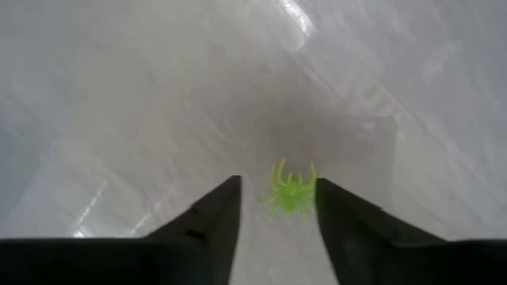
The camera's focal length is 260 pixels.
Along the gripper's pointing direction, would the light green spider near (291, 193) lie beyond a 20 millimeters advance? no
